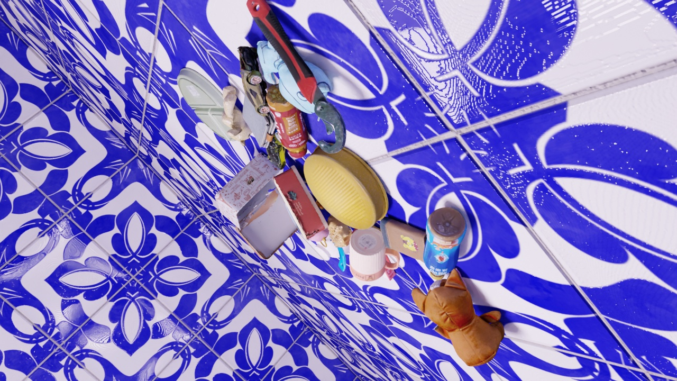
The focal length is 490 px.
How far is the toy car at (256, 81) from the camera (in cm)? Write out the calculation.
Edges: (245, 46), (261, 115)
True size: about 13.2 cm
Size in pixels = sqrt((261 - 245)^2 + (115 - 46)^2) = 71 px
Distance from the camera = focal length * true size / size in pixels = 490 * 13.2 / 71 = 91.1 cm
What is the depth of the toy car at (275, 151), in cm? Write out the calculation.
Edges: (268, 143), (285, 163)
True size: about 6.2 cm
Size in pixels = sqrt((285 - 268)^2 + (163 - 143)^2) = 26 px
Distance from the camera = focal length * true size / size in pixels = 490 * 6.2 / 26 = 116.8 cm
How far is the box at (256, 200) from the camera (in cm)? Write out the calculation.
Edges: (234, 176), (291, 236)
True size: about 22.1 cm
Size in pixels = sqrt((291 - 234)^2 + (236 - 176)^2) = 83 px
Distance from the camera = focal length * true size / size in pixels = 490 * 22.1 / 83 = 130.5 cm
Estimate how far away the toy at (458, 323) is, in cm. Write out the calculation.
Edges: (415, 288), (484, 364)
True size: about 21.0 cm
Size in pixels = sqrt((484 - 415)^2 + (364 - 288)^2) = 103 px
Distance from the camera = focal length * true size / size in pixels = 490 * 21.0 / 103 = 99.9 cm
